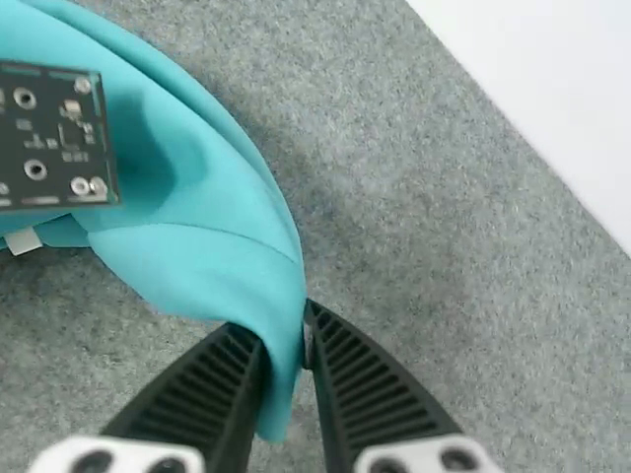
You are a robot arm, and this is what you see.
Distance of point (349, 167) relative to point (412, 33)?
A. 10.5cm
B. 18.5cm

A

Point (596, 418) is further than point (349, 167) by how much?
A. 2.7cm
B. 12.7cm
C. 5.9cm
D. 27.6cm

C

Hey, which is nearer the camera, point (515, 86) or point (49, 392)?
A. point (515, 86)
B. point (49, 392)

B

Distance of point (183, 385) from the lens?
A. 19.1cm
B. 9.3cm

B

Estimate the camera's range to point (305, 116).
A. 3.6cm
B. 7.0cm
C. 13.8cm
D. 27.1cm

D

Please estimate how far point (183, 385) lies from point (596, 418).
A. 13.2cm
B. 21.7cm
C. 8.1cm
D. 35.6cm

D

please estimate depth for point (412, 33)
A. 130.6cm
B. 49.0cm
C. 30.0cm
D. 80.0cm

C

